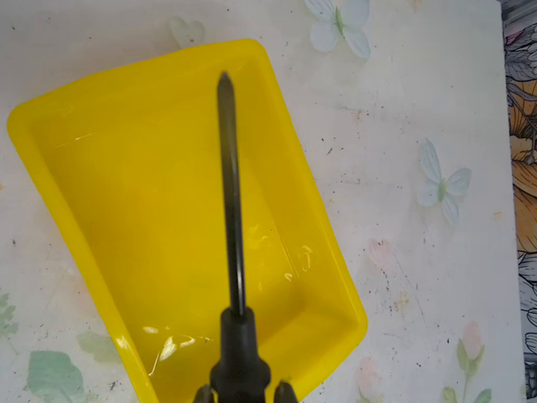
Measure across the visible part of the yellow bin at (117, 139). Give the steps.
Real size ≈ 17.4 cm
Edges: (87, 285), (314, 181)
Size in pixels = √((314 − 87)² + (285 − 181)²) = 250 px
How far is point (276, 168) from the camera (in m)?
0.30
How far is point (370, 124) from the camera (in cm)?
41.3
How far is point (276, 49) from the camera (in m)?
0.36
